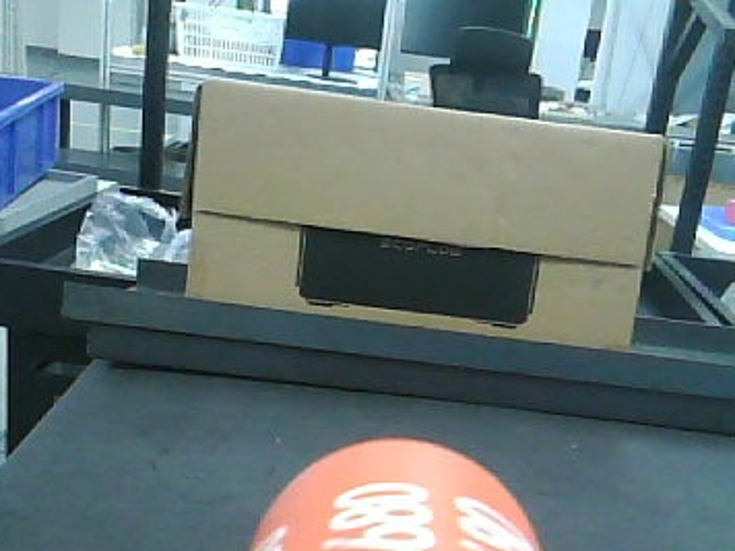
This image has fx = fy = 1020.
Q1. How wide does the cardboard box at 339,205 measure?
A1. About 211 millimeters.

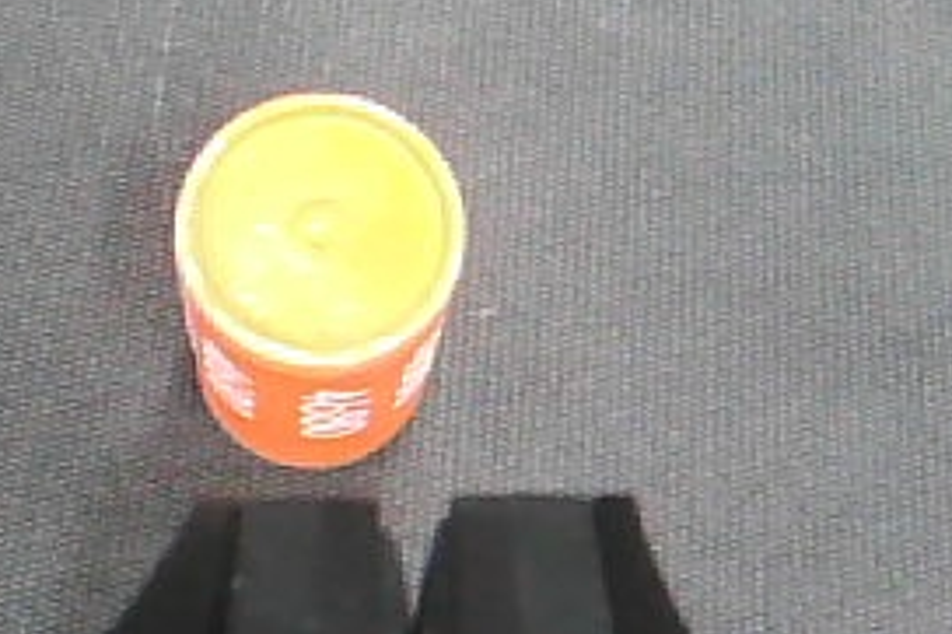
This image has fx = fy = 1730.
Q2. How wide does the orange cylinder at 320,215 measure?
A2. About 42 millimeters.

